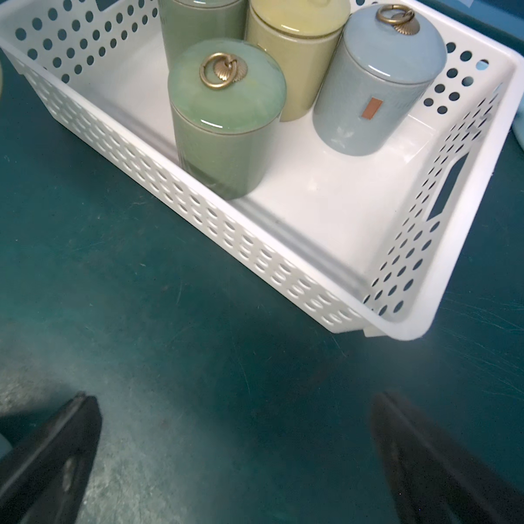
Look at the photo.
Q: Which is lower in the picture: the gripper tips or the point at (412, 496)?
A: The point at (412, 496)
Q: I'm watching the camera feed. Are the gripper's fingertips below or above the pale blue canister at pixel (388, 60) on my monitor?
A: Below
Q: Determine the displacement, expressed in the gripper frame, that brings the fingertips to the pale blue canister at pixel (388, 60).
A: Right: 0.115 metres; up: 0.108 metres; forward: 0.191 metres
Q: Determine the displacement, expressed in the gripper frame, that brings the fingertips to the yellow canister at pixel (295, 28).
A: Right: 0.048 metres; up: 0.129 metres; forward: 0.208 metres
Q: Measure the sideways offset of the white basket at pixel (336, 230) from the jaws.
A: Right: 0.095 metres
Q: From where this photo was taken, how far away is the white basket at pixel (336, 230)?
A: 0.269 metres
